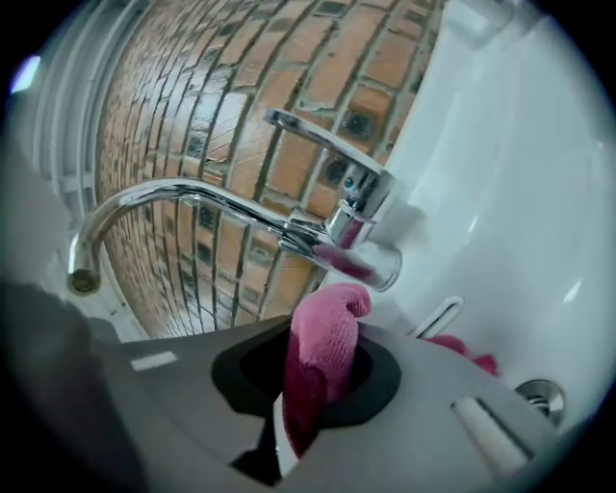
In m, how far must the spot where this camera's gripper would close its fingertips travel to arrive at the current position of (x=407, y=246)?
0.109

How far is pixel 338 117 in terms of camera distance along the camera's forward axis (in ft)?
0.456

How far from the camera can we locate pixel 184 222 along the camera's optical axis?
238 mm

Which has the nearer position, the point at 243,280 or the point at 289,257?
the point at 289,257

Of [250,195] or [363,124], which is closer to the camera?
[363,124]

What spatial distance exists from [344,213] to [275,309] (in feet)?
0.780

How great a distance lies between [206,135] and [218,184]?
0.284ft

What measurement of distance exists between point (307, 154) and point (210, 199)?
12.1 centimetres

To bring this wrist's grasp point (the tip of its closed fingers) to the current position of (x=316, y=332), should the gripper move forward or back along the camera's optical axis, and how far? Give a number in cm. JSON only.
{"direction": "back", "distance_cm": 3.4}

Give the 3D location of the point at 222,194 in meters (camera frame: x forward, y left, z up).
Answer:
(0.119, 0.080, 0.046)

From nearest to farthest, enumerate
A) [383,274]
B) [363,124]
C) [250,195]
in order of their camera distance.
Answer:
[383,274] → [363,124] → [250,195]

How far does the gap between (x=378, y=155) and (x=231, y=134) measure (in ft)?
0.662

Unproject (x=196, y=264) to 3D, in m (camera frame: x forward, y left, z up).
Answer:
(0.271, 0.247, -0.044)

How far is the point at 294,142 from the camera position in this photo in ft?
0.523

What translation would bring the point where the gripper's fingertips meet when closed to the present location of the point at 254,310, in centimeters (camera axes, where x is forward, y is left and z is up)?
(17.3, 10.8, -8.6)

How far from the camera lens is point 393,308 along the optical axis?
110 millimetres

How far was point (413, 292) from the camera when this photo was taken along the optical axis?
0.097 m

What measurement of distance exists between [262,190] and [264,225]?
0.314 ft

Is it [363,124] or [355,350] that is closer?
[355,350]

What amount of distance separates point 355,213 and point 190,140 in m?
0.297

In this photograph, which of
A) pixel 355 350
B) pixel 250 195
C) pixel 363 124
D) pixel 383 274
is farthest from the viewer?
pixel 250 195

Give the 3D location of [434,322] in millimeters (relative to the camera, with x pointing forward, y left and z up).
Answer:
(74, -85, -53)

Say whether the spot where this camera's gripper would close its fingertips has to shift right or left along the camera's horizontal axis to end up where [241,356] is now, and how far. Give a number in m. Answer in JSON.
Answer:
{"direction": "left", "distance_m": 0.022}

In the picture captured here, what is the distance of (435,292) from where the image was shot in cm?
8.1

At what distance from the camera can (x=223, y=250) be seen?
0.239 metres

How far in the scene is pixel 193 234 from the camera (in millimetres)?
242

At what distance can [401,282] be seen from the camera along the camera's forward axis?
11.0 cm
